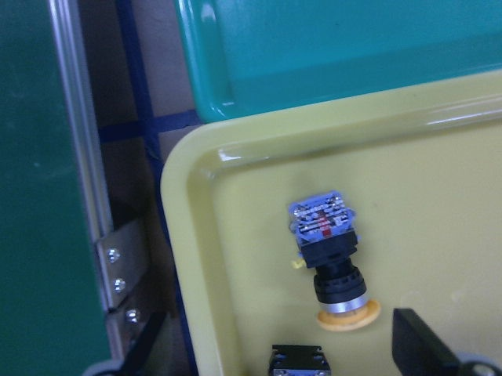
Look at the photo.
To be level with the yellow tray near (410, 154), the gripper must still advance 0.08m.
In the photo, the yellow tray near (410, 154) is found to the right of the gripper.
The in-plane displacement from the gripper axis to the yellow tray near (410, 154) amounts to 0.09m to the right and 0.07m up.
